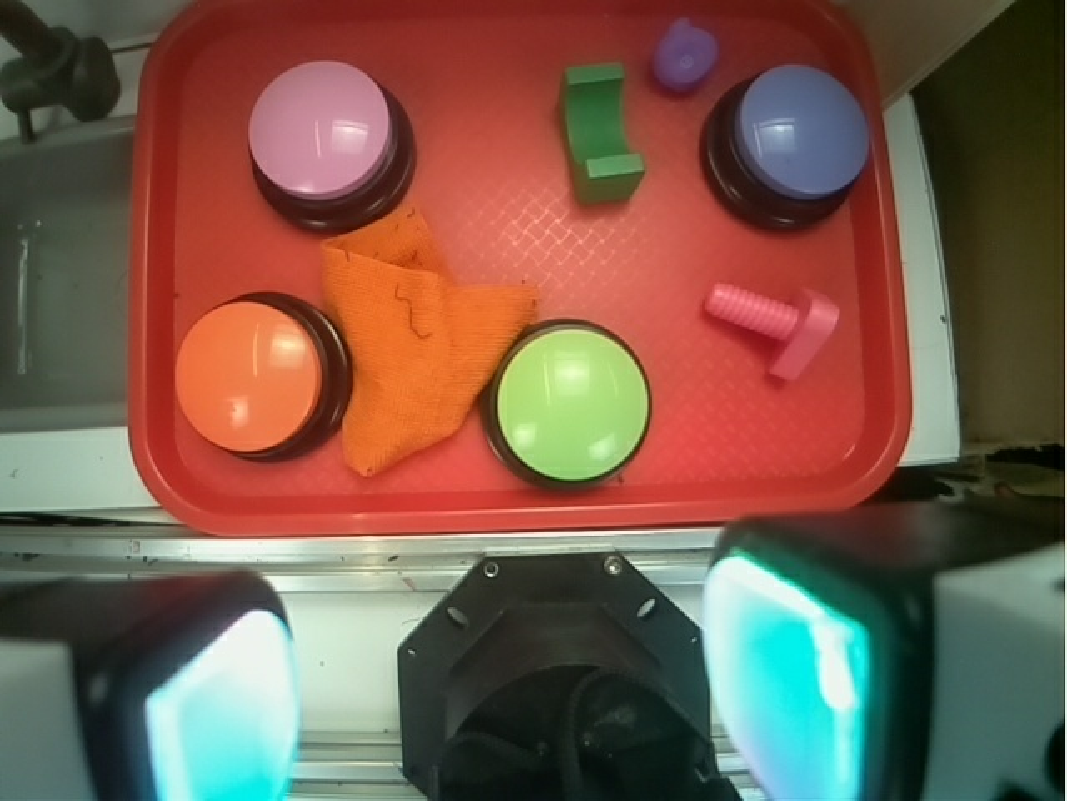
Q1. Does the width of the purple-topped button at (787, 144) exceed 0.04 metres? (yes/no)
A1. Yes.

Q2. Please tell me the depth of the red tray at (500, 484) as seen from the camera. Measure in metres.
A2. 0.290 metres.

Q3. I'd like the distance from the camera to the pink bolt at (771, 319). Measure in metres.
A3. 0.277 metres.

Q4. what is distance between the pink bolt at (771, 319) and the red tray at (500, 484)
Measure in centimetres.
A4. 16.3 centimetres.

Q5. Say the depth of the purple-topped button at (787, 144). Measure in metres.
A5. 0.266 metres.

